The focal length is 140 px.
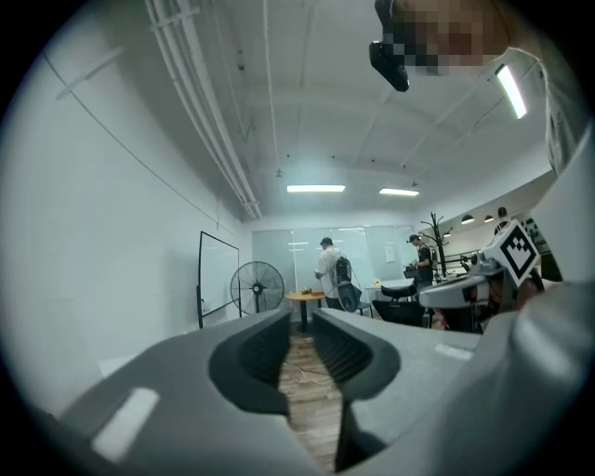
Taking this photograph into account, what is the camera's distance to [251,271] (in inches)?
75.36

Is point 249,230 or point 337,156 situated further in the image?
point 249,230

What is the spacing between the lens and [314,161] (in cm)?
299.3

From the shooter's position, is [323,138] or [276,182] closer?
[323,138]

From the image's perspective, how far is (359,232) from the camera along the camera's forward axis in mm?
3748

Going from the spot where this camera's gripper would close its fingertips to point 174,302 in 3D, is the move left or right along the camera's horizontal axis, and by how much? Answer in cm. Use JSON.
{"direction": "left", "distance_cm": 126.4}

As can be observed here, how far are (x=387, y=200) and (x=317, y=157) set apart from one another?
2.780m

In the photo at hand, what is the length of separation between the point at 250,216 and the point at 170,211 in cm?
228.4

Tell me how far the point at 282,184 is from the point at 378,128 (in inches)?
99.60

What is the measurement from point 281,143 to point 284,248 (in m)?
2.381

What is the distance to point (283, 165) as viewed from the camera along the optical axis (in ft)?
9.681

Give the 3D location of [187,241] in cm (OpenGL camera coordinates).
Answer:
(-132.9, -1.0, -141.3)

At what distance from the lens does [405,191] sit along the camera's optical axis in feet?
9.138

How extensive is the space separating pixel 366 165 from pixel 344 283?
2915 millimetres

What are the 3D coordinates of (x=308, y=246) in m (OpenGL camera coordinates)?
(0.226, -0.164, -3.558)

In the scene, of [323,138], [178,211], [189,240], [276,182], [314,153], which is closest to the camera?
[178,211]

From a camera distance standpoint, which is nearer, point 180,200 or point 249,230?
point 180,200

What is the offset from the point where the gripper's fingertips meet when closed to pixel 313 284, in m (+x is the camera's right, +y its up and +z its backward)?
(0.348, -1.022, -3.252)

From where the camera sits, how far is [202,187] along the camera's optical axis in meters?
1.758

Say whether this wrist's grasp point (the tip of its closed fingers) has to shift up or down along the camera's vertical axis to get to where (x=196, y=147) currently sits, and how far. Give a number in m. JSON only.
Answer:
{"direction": "up", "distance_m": 1.376}

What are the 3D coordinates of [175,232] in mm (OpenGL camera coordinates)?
(-1322, 81, -1213)

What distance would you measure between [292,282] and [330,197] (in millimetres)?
2556

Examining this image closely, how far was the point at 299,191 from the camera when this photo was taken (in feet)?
12.613

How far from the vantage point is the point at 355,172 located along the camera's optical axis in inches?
121.61

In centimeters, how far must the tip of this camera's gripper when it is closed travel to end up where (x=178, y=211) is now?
183.4

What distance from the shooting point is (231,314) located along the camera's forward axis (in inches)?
92.75

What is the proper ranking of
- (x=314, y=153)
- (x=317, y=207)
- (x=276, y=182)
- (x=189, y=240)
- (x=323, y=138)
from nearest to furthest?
(x=189, y=240) < (x=323, y=138) < (x=314, y=153) < (x=276, y=182) < (x=317, y=207)
